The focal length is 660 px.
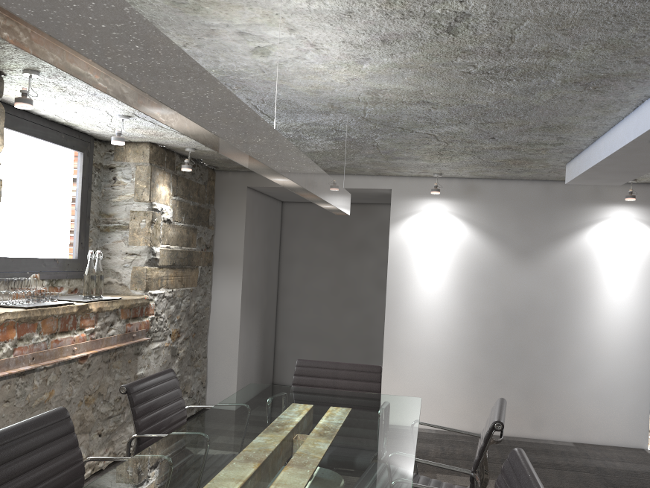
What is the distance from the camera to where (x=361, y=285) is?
7096 millimetres

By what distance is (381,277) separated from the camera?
7063mm

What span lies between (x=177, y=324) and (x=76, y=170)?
1458 millimetres

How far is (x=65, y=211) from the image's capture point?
4.28 m

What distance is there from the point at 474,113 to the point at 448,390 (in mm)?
2980

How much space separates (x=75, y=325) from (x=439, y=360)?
10.1 feet

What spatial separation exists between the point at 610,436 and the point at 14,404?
14.7 ft

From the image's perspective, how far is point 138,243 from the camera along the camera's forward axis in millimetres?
4651

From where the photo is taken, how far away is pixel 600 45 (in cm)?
223

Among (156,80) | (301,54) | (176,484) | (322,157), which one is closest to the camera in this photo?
(156,80)

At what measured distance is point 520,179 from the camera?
554 centimetres

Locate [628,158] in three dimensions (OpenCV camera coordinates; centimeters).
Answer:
(161, -46, 352)

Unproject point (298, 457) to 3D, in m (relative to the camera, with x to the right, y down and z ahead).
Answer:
(-0.09, 0.73, 2.23)

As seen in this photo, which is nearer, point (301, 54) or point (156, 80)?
point (156, 80)

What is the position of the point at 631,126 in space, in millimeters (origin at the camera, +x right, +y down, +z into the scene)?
(1428, -547, 3083)

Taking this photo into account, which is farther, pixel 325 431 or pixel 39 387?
pixel 39 387

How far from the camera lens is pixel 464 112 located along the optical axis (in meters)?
3.26

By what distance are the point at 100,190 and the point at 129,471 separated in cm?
304

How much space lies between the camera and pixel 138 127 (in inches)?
162

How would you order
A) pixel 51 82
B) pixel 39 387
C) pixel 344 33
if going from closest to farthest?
pixel 344 33
pixel 51 82
pixel 39 387

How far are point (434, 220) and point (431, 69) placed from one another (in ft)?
10.3

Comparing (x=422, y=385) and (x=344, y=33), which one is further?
(x=422, y=385)

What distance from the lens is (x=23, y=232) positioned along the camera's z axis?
386 cm
